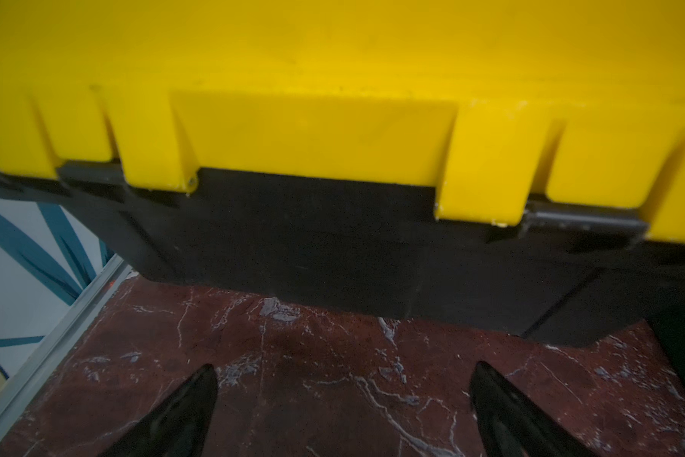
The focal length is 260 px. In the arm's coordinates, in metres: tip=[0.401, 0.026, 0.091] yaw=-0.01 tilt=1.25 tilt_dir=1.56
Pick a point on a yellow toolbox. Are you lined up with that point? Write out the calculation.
Yellow toolbox: pixel (335, 99)
Going straight down, the gripper lands at: (343, 418)
Error right in the picture ≈ -0.002 m
Error up in the picture ≈ 0.039 m
Picture right, in the arm's axes = (cos(yaw), sin(yaw)) = (cos(-0.01), sin(-0.01)) = (1.000, -0.010)
Picture up, in the arm's axes = (-sin(yaw), cos(yaw)) = (0.010, 1.000)
Move = error right × picture right + error up × picture up = -0.002 × (1.000, -0.010) + 0.039 × (0.010, 1.000) = (-0.002, 0.039) m
Target = tip + move = (0.401, 0.026) + (-0.002, 0.039) = (0.399, 0.065) m
Distance to move = √((-0.002)² + 0.039²) = 0.039 m
Lined up (within 0.02 m)? 0.039 ≥ 0.02, so no
